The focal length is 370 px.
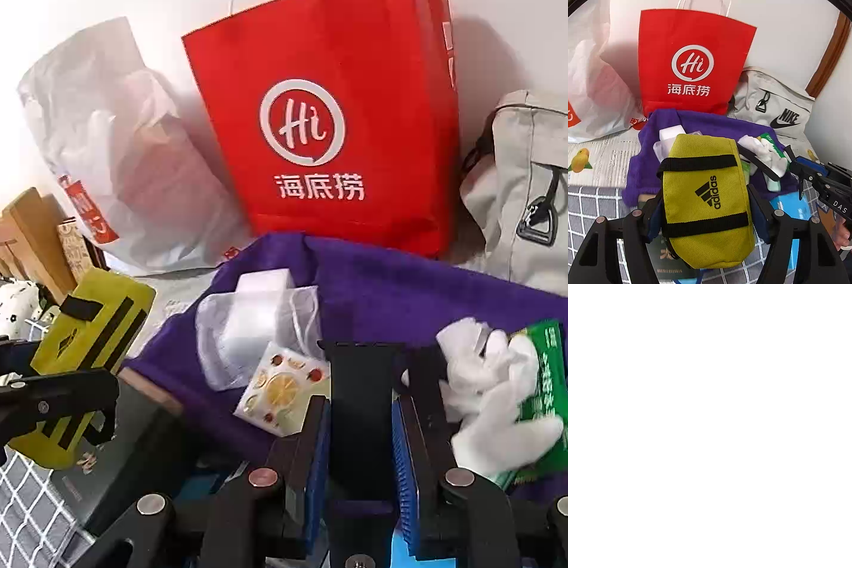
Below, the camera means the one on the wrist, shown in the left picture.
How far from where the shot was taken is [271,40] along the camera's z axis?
0.261m

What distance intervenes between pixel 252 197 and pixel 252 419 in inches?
9.53

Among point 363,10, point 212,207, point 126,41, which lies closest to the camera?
point 363,10

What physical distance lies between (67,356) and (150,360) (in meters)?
0.153

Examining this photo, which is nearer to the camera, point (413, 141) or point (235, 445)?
point (235, 445)

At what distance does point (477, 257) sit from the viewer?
341 millimetres

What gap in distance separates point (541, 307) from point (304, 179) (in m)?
0.242

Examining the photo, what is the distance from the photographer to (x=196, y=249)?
436mm

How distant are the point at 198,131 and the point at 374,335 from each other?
1.286 ft

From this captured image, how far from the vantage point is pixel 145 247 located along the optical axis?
1.392 ft

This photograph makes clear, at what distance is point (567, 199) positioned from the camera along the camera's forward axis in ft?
0.696

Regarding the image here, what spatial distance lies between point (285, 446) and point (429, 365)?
0.189m

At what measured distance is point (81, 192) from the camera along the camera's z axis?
37.4 cm

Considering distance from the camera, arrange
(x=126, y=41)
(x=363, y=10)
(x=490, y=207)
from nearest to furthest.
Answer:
(x=363, y=10) < (x=490, y=207) < (x=126, y=41)

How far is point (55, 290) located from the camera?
905 millimetres

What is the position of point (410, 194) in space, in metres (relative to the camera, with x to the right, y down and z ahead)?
(0.106, -0.078, 0.297)

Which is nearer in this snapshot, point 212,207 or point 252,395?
point 252,395

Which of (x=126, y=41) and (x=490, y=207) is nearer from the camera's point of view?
(x=490, y=207)

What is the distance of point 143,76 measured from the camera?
1.110ft

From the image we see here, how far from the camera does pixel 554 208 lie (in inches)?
8.73

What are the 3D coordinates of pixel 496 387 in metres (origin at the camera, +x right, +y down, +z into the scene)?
(0.123, 0.060, 0.183)

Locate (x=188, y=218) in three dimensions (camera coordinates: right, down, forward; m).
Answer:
(-0.114, -0.076, 0.418)

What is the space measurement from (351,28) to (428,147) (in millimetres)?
114
